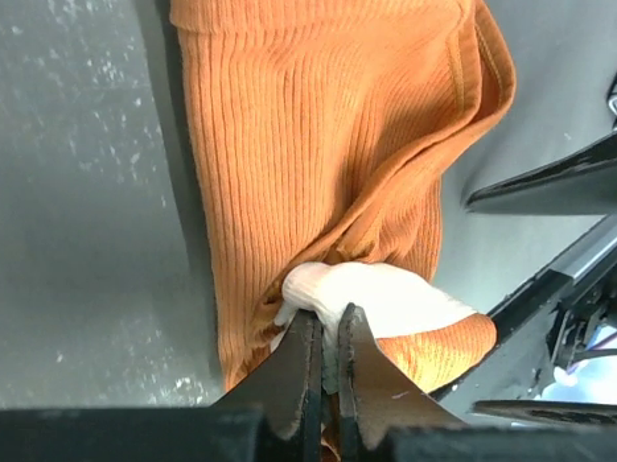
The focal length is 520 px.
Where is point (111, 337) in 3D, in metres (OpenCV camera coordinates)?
(-0.046, 0.025, 0.122)

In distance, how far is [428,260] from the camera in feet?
0.600

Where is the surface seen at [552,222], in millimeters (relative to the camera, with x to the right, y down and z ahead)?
(145, -5, 301)

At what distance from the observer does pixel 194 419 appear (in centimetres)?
3.4

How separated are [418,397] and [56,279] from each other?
0.251ft

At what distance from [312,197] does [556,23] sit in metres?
0.150

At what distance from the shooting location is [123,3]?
97 mm

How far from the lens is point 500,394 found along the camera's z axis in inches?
13.70

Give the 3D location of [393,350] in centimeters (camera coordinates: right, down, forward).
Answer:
(2.5, 3.5, 14.8)

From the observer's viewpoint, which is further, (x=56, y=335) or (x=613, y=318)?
(x=613, y=318)

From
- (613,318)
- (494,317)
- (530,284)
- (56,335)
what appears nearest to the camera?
(56,335)

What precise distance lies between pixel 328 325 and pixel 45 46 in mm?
82

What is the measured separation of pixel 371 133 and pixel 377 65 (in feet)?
0.067

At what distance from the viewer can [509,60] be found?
144mm

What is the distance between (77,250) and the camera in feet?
0.356

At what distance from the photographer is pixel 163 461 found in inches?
1.26

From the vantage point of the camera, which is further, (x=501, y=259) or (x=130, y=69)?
(x=501, y=259)

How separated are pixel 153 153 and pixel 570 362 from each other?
40.9 centimetres

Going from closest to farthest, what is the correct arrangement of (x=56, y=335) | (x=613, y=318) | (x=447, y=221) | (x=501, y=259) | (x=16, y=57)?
(x=16, y=57), (x=56, y=335), (x=447, y=221), (x=501, y=259), (x=613, y=318)

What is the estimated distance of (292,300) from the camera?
0.439ft

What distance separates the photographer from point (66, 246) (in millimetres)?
107

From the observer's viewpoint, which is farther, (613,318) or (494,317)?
(613,318)

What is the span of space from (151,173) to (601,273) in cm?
38.6
